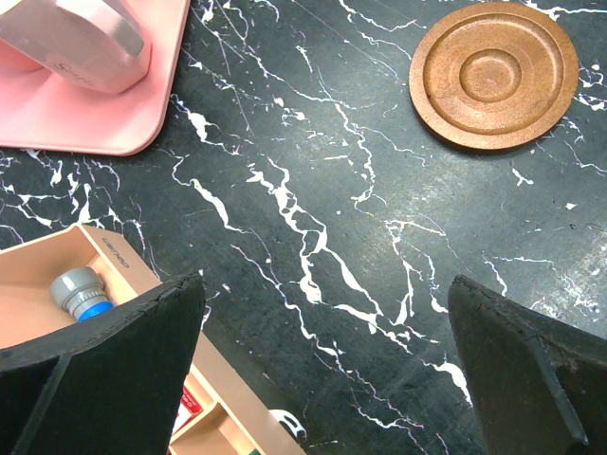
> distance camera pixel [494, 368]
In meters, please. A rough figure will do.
Roughly 0.10 meters.
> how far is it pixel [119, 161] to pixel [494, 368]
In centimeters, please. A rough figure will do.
About 33 centimeters, straight-line.
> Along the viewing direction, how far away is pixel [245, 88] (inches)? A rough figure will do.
Around 13 inches.
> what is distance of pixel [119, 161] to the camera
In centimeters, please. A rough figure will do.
About 35 centimeters from the camera.
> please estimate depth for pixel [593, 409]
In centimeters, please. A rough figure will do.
Pixel [593, 409] sits about 6 centimeters away.
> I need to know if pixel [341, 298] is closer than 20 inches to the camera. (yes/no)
yes
